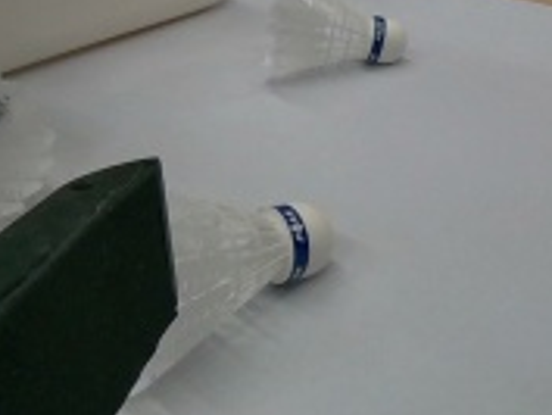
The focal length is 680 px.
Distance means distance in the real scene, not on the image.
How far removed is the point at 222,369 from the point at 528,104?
0.21m

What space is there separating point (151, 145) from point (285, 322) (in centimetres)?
14.0

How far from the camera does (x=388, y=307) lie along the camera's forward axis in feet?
0.73

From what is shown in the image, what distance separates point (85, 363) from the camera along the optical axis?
0.08 m

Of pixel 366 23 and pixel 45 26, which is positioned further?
pixel 45 26

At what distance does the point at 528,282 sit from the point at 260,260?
0.295 feet

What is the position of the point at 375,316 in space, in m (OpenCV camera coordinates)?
(0.033, 0.035, 0.221)

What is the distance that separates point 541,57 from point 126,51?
252 mm

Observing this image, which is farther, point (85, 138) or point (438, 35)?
point (438, 35)

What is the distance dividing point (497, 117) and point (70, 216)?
27.4 cm

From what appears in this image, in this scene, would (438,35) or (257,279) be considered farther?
(438,35)

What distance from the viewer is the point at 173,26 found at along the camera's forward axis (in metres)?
0.47

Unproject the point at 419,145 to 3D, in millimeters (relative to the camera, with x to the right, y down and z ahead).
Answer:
(66, -28, 306)

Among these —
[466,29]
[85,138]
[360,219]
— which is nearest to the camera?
[360,219]

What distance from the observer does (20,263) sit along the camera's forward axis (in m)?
0.07

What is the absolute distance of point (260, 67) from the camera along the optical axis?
0.40 meters

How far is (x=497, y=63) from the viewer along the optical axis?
1.214 feet

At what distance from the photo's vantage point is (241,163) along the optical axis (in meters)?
0.31

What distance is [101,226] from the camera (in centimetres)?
8.3

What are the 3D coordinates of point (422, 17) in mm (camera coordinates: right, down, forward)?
(99, -129, 444)

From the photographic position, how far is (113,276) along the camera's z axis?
86 millimetres

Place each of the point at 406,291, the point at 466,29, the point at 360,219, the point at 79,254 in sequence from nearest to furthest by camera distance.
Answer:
the point at 79,254
the point at 406,291
the point at 360,219
the point at 466,29
